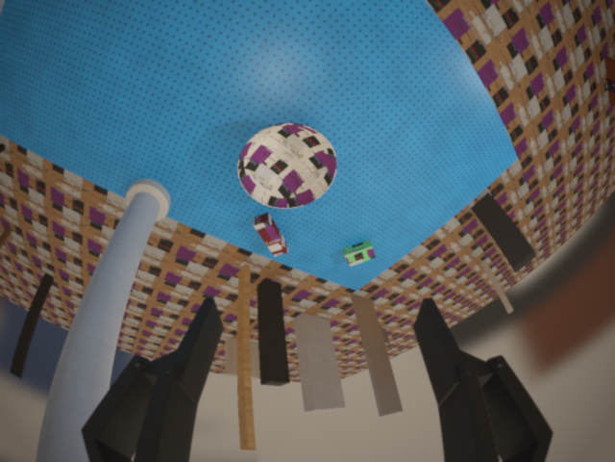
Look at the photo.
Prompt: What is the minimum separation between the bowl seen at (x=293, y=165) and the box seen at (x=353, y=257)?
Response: 8.0 inches

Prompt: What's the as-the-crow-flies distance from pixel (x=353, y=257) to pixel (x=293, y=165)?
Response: 10.8 inches

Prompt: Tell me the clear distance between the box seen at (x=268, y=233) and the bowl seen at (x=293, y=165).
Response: 2.1 inches

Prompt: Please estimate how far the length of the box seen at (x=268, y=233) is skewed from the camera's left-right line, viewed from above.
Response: 72 deg

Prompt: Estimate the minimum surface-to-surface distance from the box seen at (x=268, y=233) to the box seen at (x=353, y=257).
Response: 5.1 inches

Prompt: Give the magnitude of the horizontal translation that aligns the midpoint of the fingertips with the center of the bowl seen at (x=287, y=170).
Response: 3.7 inches

